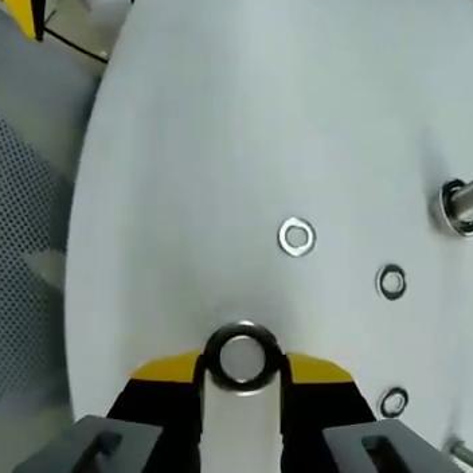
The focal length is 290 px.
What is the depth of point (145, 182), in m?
0.15
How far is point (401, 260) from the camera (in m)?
0.13
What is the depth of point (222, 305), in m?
0.13
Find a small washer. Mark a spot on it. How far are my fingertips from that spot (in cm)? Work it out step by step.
Where the fingertips would meet: pixel (240, 364), depth ~ 12.5 cm
Small washer: pixel (292, 225), depth ~ 14.1 cm
Ahead = object depth - fingertip depth = 14.1 - 12.5 = 1.6 cm
Right of the fingertips ~ 2.6 cm
Down from the fingertips ~ -6.6 cm
Total distance = sqrt(ahead**2 + right**2 + down**2) = sqrt(1.6**2 + 2.6**2 + (-6.6)**2) = 7.3 cm
